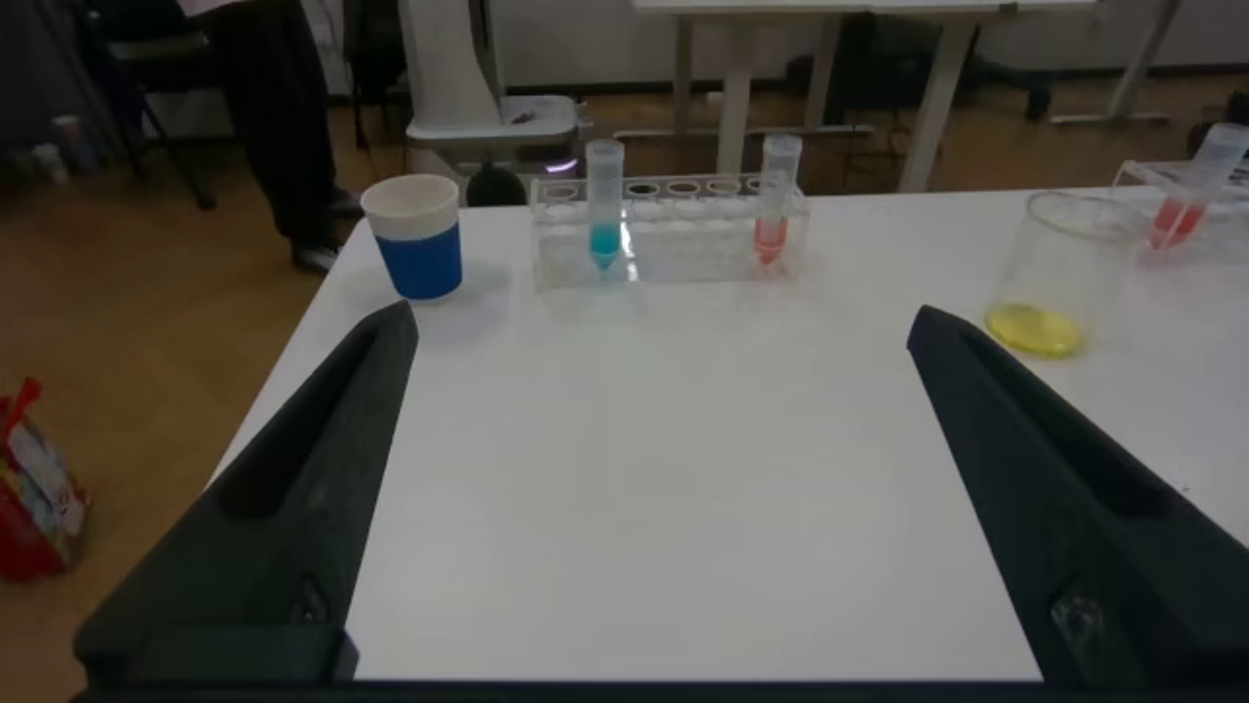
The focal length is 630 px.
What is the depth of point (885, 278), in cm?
57.4
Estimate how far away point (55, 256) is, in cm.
205.6
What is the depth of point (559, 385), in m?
0.462
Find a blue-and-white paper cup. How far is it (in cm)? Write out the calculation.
Pixel: (410, 204)
Edge pixels: (408, 176), (414, 297)
Size in pixels = √((414 - 408)² + (297 - 176)²) = 121 px
Physical size ≈ 10.2 cm
Distance from the camera = focal length · physical size / size in pixels = 630 · 10.2 / 121 = 53.1 cm
